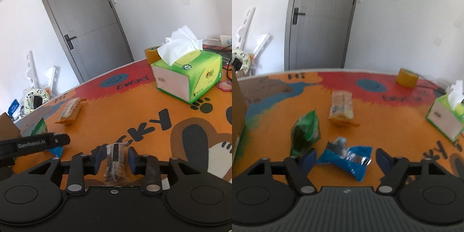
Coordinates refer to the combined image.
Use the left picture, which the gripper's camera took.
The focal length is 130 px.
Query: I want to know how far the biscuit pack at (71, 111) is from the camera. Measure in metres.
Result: ~0.288 m.
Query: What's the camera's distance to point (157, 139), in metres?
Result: ~0.173 m.
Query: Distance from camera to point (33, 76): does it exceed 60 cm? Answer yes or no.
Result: Yes.
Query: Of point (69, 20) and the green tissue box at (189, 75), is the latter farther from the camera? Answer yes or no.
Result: No.
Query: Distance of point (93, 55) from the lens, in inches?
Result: ~67.9 in.
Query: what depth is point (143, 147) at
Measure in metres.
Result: ~0.173 m.
